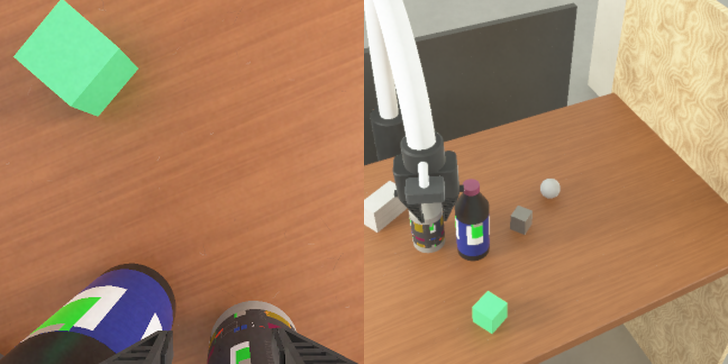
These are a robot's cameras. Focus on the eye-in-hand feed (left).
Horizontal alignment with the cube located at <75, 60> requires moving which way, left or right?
Left.
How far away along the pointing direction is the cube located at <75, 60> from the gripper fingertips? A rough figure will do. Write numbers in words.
Nine centimetres.
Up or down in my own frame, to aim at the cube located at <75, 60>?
Up.
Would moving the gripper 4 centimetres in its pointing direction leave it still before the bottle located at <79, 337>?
No.
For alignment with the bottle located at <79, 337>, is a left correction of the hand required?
Yes.
